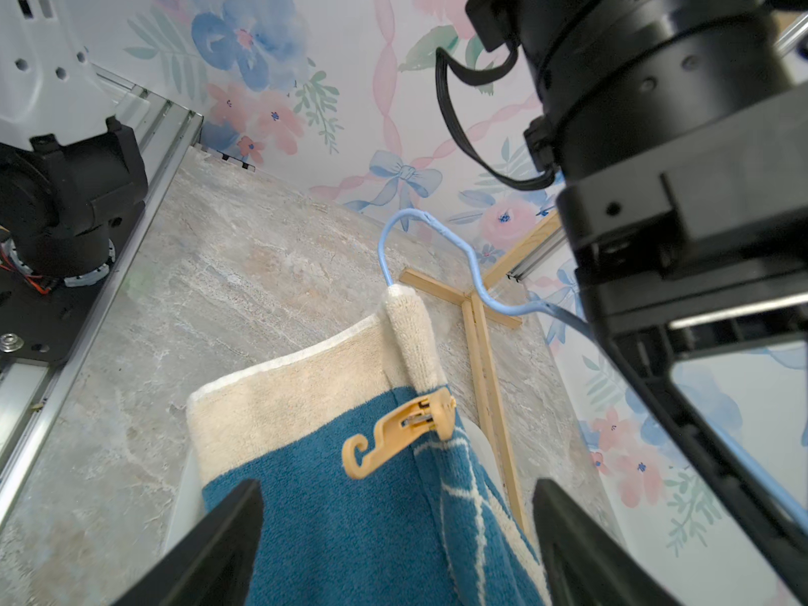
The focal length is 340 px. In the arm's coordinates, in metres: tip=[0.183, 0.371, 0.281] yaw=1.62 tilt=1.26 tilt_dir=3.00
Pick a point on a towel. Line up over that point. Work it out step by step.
Towel: pixel (338, 523)
Going straight down, the gripper lands at: (285, 555)
Error right in the picture ≈ 0.022 m
Error up in the picture ≈ 0.014 m
Picture right, in the arm's axes = (cos(yaw), sin(yaw)) = (cos(1.62), sin(1.62)) = (-0.049, 0.999)
Picture up, in the arm's axes = (-sin(yaw), cos(yaw)) = (-0.999, -0.049)
Move = error right * picture right + error up * picture up = 0.022 * (-0.049, 0.999) + 0.014 * (-0.999, -0.049) = (-0.015, 0.021) m
Target = tip + move = (0.183, 0.371) + (-0.015, 0.021) = (0.168, 0.392) m
Length of the move = sqrt((-0.015)^2 + 0.021^2) = 0.026 m
Lined up already (within 0.02 m)? 0.026 >= 0.02, so no
